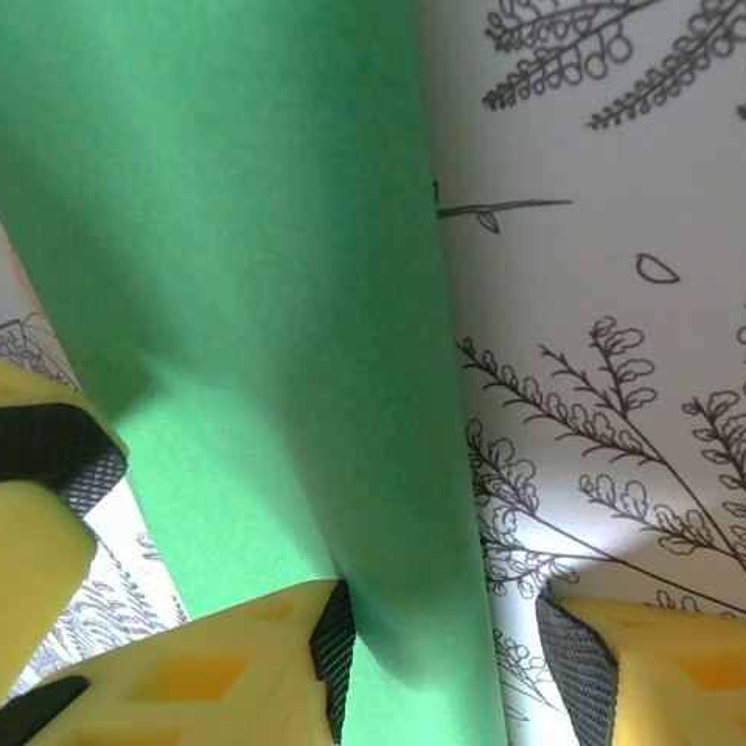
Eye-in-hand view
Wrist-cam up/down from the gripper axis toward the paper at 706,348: Up
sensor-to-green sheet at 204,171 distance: 7.0 cm
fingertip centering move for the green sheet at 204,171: 3.1 cm to the left, 6.3 cm up
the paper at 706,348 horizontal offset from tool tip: 2.3 cm to the right
